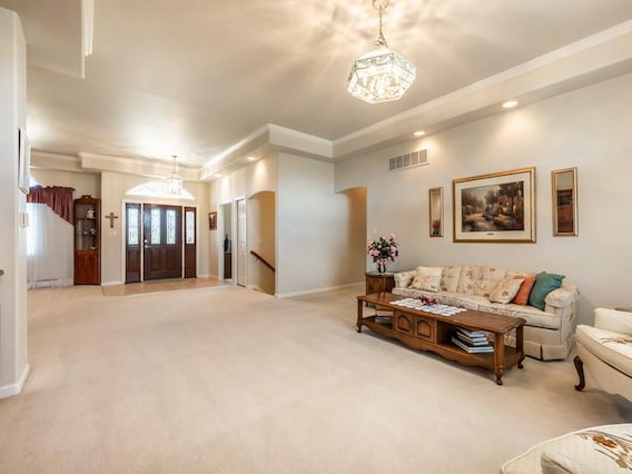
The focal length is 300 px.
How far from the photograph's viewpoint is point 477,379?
2511mm

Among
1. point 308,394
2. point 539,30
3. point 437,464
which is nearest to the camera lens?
point 437,464

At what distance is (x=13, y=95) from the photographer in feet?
7.89

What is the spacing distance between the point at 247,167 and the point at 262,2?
4820mm

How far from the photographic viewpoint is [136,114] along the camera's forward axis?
4.99 meters

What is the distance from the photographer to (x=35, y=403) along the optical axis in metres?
2.30

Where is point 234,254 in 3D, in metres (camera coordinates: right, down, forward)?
(-2.04, 0.44, 7.72)

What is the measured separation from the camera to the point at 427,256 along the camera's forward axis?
16.2 feet

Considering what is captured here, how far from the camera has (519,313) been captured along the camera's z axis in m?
3.07

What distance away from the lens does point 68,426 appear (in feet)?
6.60

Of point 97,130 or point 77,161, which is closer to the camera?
point 97,130

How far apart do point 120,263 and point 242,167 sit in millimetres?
4041

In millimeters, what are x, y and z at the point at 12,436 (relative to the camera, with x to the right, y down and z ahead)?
(-1825, 1208, 1925)

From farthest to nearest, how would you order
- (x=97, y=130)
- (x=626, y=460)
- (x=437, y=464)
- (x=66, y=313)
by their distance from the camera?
(x=97, y=130), (x=66, y=313), (x=437, y=464), (x=626, y=460)

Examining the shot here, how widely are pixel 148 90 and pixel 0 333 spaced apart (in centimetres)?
325

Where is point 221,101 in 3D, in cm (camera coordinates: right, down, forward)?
(-136, -198, 449)

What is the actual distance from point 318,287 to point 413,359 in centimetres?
384

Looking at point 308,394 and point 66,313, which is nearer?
point 308,394

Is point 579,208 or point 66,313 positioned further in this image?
point 66,313

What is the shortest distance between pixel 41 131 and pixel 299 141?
15.8ft

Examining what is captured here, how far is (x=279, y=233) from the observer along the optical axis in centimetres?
609

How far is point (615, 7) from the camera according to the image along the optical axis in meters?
2.49

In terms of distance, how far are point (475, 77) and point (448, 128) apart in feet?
3.19
